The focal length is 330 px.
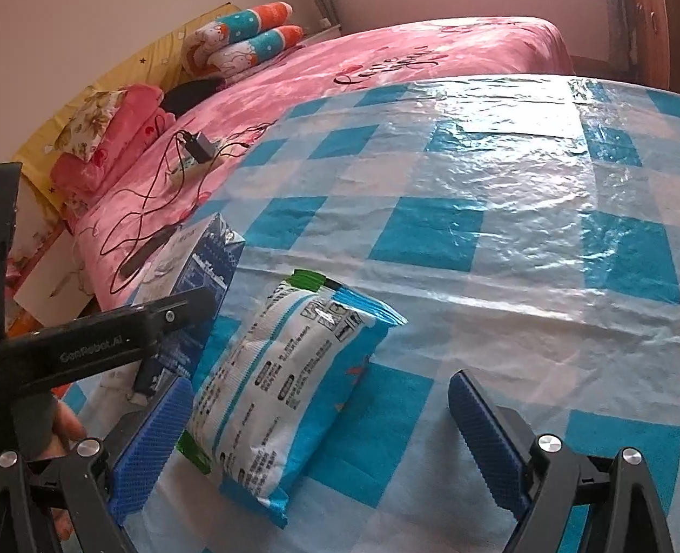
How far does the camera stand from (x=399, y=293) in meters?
0.16

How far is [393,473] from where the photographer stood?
4.12 inches

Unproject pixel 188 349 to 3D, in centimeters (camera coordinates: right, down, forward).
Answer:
(-8.2, 3.9, 16.4)

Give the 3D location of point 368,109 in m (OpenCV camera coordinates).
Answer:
(0.032, -0.180, 0.328)

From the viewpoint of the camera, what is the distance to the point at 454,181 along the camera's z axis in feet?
0.65

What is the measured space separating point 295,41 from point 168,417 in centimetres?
229.5

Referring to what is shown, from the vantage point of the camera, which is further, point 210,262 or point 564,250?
point 210,262

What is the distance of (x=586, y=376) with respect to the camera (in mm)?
97

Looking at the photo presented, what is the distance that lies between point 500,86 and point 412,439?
330 mm

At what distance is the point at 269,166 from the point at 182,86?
1.83 m

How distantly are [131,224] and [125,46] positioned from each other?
179.0 cm

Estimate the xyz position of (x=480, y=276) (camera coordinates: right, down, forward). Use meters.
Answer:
(0.066, 0.000, 0.147)

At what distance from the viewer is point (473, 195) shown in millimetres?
184

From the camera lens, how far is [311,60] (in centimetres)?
121.1

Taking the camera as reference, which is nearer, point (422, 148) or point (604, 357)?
point (604, 357)

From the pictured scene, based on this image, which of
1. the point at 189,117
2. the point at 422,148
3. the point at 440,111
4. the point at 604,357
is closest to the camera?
the point at 604,357

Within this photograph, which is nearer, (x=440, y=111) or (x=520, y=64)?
(x=440, y=111)

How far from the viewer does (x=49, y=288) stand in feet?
4.16

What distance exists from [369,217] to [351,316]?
9.5 cm

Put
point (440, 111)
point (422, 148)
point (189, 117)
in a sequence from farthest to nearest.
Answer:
1. point (189, 117)
2. point (440, 111)
3. point (422, 148)

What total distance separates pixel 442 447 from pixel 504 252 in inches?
3.80

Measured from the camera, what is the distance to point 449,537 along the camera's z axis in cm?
8.1

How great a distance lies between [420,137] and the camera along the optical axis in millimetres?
250
